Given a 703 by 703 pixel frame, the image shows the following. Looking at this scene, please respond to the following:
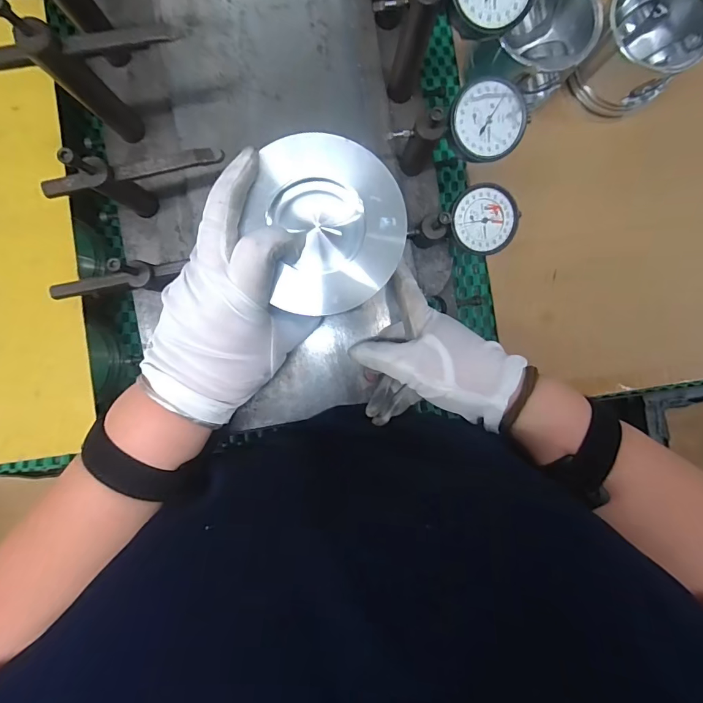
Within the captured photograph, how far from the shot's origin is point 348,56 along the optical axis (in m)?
0.334

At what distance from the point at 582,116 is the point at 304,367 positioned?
479mm

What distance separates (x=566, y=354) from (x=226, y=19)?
0.488 meters

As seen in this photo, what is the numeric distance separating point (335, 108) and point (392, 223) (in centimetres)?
16.0

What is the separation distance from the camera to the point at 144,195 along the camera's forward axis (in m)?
0.338

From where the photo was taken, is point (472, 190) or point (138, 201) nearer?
point (472, 190)

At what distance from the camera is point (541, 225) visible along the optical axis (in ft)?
1.670

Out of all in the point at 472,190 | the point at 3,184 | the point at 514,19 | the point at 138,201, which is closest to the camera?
the point at 514,19

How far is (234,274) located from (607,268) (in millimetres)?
489

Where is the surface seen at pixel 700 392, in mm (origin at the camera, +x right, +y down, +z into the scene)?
(543, 63, 625)

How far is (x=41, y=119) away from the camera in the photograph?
1.247 feet

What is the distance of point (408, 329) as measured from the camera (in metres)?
0.304

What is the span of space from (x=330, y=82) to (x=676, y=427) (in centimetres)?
136.1

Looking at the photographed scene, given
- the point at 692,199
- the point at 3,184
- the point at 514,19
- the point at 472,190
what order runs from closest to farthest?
the point at 514,19
the point at 472,190
the point at 3,184
the point at 692,199

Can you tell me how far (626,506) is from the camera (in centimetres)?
24.8

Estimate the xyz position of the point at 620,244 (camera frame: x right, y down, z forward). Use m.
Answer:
(0.356, -0.143, 0.523)

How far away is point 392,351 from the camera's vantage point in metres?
0.285

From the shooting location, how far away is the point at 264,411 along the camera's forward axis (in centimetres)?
35.3

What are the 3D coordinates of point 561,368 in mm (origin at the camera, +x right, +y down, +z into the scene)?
(252, 19, 482)

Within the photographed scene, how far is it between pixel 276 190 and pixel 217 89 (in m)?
0.165

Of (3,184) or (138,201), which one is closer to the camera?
(138,201)

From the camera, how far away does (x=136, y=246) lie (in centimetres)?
34.7
